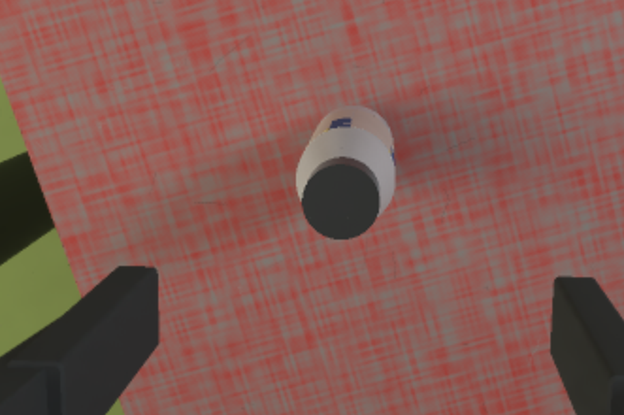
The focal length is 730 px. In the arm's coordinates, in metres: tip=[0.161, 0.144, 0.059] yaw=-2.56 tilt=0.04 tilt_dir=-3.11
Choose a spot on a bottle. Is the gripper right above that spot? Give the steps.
Bottle: at (345, 172)
Going straight down, the gripper lands at: (368, 175)
Error right in the picture: about -0.008 m
Error up in the picture: about 0.001 m
Picture right, in the arm's axes = (cos(yaw), sin(yaw)) = (cos(-2.56), sin(-2.56)) = (-0.836, -0.549)
Picture up, in the arm's axes = (-sin(yaw), cos(yaw)) = (0.549, -0.836)
Move = error right * picture right + error up * picture up = -0.008 * (-0.836, -0.549) + 0.001 * (0.549, -0.836) = (0.007, 0.004) m
New position = tip + move = (0.161, 0.144) + (0.007, 0.004) = (0.168, 0.148) m
Distance to move = sqrt(0.007^2 + 0.004^2) = 0.008 m
Lined up (within 0.02 m)? 0.008 < 0.02, so yes
